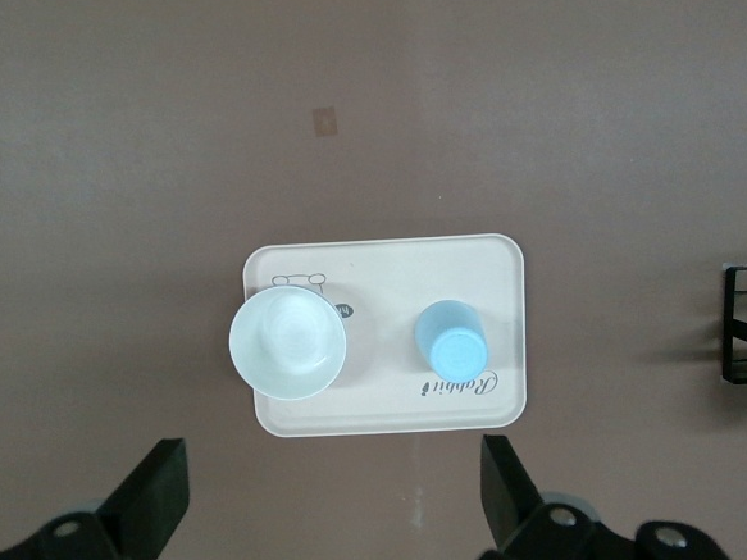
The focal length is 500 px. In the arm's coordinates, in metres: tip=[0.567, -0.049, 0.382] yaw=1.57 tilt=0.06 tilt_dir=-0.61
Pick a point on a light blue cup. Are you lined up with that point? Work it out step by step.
Light blue cup: pixel (450, 338)
Spot straight below the gripper: (371, 266)
Error right in the picture ≈ 0.076 m
Error up in the picture ≈ -0.058 m
Picture right, in the arm's axes = (cos(yaw), sin(yaw)) = (cos(1.57), sin(1.57)) = (0.001, 1.000)
Picture up, in the arm's axes = (-sin(yaw), cos(yaw)) = (-1.000, 0.001)
Move = error right × picture right + error up × picture up = 0.076 × (0.001, 1.000) + (-0.058) × (-1.000, 0.001) = (0.058, 0.076) m
Goal = tip + move = (0.567, -0.049) + (0.058, 0.076) = (0.625, 0.027) m
Length of the move = √(0.058² + 0.076²) = 0.096 m
Lined up (within 0.02 m)? 0.096 ≥ 0.02, so no
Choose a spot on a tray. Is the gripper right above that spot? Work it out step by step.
Tray: pixel (379, 283)
Spot straight below the gripper: (371, 266)
Error right in the picture ≈ 0.009 m
Error up in the picture ≈ -0.020 m
Picture right, in the arm's axes = (cos(yaw), sin(yaw)) = (cos(1.57), sin(1.57)) = (0.001, 1.000)
Picture up, in the arm's axes = (-sin(yaw), cos(yaw)) = (-1.000, 0.001)
Move = error right × picture right + error up × picture up = 0.009 × (0.001, 1.000) + (-0.020) × (-1.000, 0.001) = (0.020, 0.009) m
Goal = tip + move = (0.567, -0.049) + (0.020, 0.009) = (0.587, -0.040) m
Length of the move = √(0.020² + 0.009²) = 0.022 m
Lined up (within 0.02 m)? 0.022 ≥ 0.02, so no
